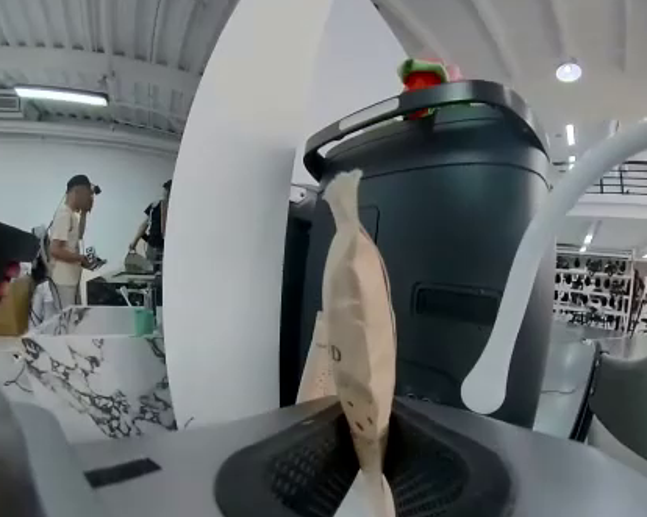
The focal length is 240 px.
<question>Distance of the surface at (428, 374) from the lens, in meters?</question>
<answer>Maybe 0.308 meters.</answer>
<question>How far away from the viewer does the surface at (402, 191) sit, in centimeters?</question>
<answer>37.8 centimeters.</answer>
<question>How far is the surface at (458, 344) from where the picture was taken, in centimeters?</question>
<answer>I'd say 28.3 centimeters.</answer>
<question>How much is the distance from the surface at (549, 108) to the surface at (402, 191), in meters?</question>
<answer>roughly 6.151 meters</answer>
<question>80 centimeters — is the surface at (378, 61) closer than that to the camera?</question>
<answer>No.</answer>
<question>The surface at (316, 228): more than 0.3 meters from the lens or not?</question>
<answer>Yes.</answer>
